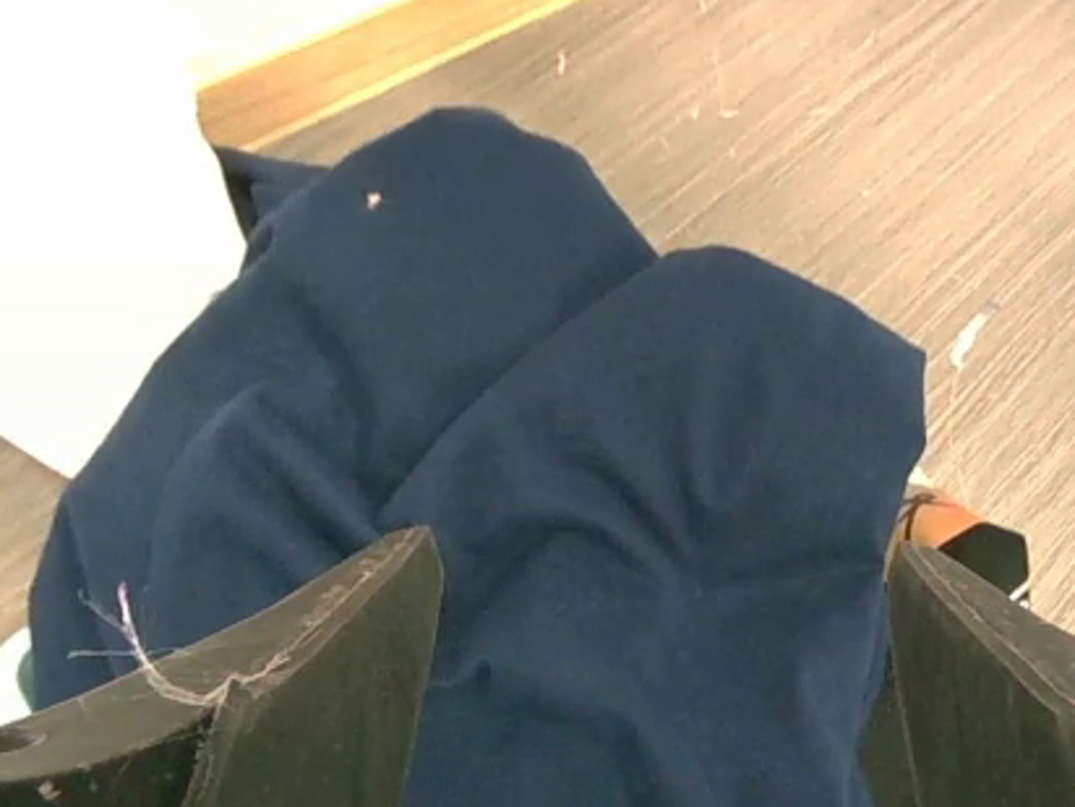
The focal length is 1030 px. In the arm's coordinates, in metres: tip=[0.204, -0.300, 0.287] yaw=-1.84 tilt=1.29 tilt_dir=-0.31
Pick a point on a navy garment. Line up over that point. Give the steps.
Navy garment: pixel (656, 450)
Going straight down, the gripper lands at: (599, 669)
Gap right in the image ≈ 0.013 m
Gap up in the image ≈ 0.055 m
Image right, in the arm's axes = (cos(yaw), sin(yaw)) = (cos(-1.84), sin(-1.84)) = (-0.266, -0.964)
Image up, in the arm's axes = (-sin(yaw), cos(yaw)) = (0.964, -0.266)
Move = gap right * image right + gap up * image up = 0.013 * (-0.266, -0.964) + 0.055 * (0.964, -0.266) = (0.050, -0.027) m
New position = tip + move = (0.204, -0.300) + (0.050, -0.027) = (0.254, -0.327) m
Distance to move = sqrt(0.050^2 + (-0.027)^2) = 0.057 m
Already lined up (within 0.02 m)? 0.057 >= 0.02, so no
